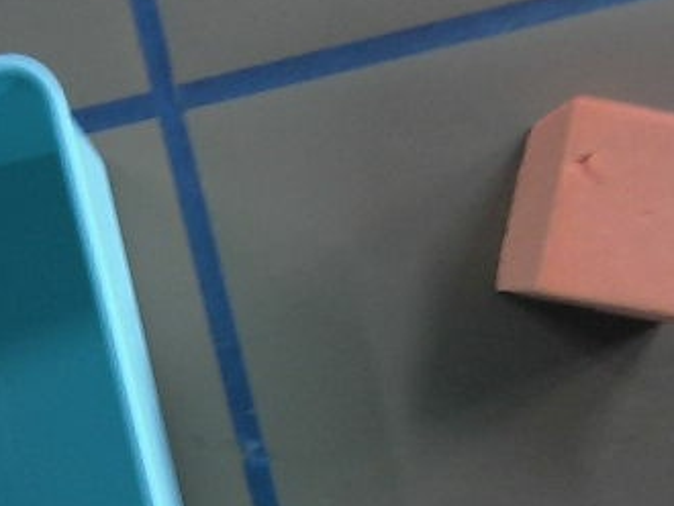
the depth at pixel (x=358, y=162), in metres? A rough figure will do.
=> 0.36 metres
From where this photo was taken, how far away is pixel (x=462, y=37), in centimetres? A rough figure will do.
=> 37 centimetres
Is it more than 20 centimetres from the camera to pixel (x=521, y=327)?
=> yes
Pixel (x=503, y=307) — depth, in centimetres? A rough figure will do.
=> 37 centimetres
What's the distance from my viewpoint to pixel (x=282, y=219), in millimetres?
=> 362 millimetres
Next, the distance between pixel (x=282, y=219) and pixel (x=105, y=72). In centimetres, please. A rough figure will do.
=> 9 centimetres
